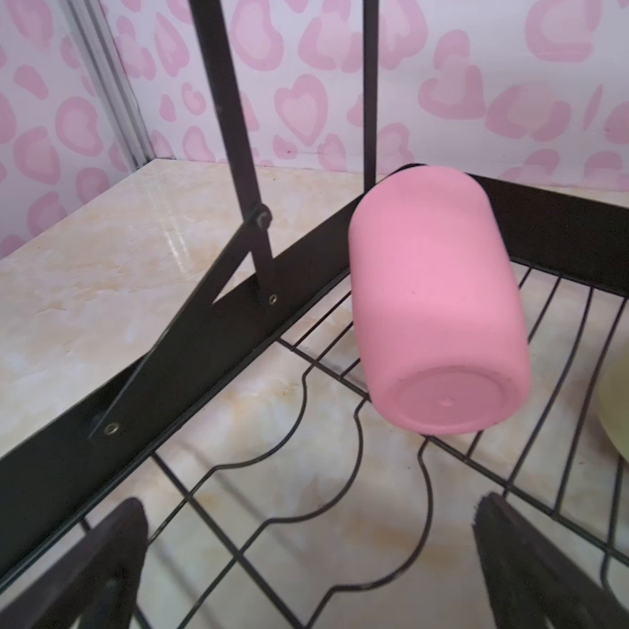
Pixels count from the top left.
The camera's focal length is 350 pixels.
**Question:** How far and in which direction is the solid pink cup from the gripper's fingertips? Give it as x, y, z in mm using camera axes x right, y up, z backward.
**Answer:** [48, 51, -31]

